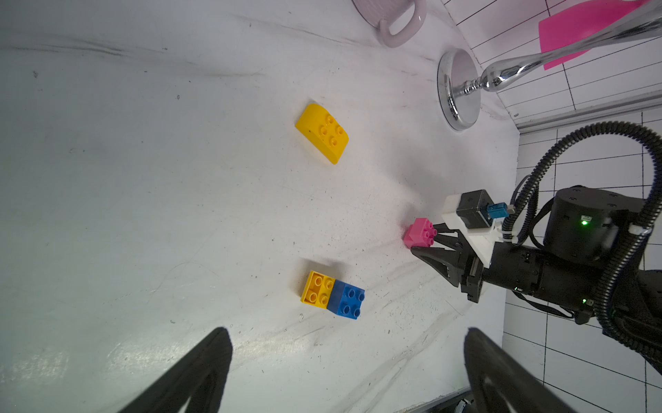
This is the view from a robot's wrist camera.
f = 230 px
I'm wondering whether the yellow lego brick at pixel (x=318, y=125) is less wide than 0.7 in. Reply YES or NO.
NO
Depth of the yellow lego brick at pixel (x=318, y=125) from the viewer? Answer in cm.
25.8 cm
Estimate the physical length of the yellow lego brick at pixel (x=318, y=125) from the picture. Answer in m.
0.061 m
